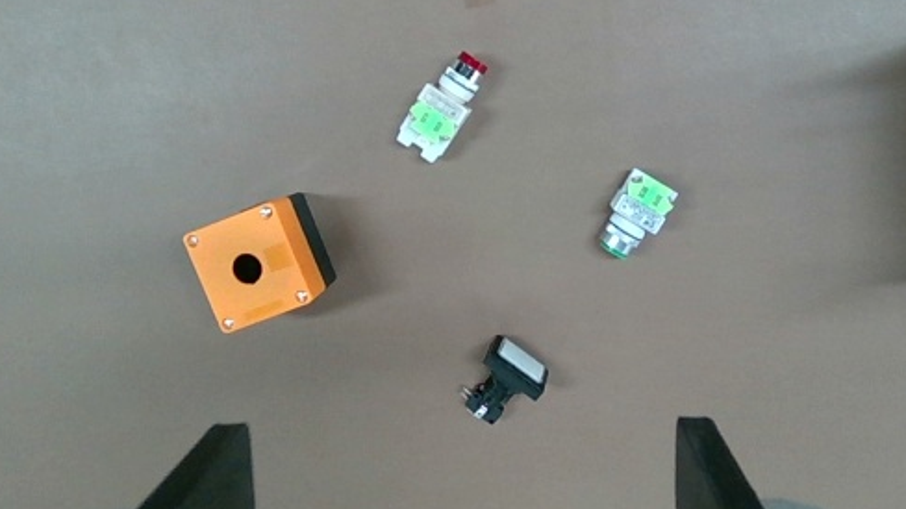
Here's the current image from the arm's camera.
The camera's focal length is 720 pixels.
gripper pushed 690 mm where it points... still short of the orange box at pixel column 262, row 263? Write 1 for yes and 0 for no.

0

The orange box left of the gripper? Write 1 for yes and 0 for no.

1

